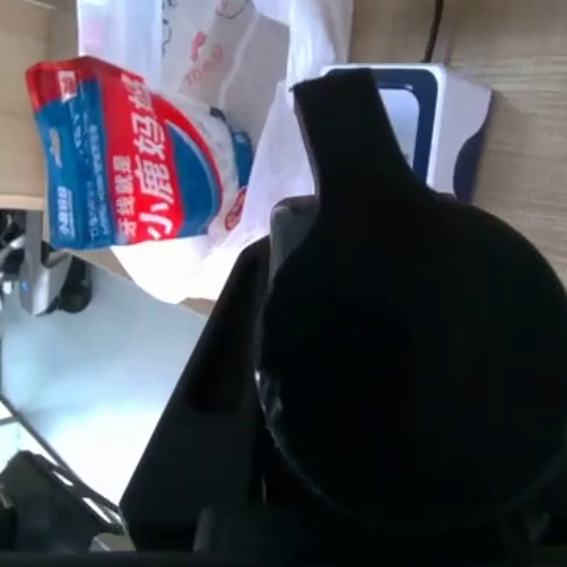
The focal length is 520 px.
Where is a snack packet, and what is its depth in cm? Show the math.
Location: (144, 170)
Edge pixels: (45, 159), (246, 132)
Span in pixels = sqrt((246 - 45)**2 + (159 - 132)**2) = 203 px
True span ~ 17.2 cm
Depth = focal length * true span / span in pixels = 520 * 17.2 / 203 = 44.1 cm
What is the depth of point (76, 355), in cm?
232.1
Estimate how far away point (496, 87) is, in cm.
32.7
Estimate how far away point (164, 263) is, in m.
0.447
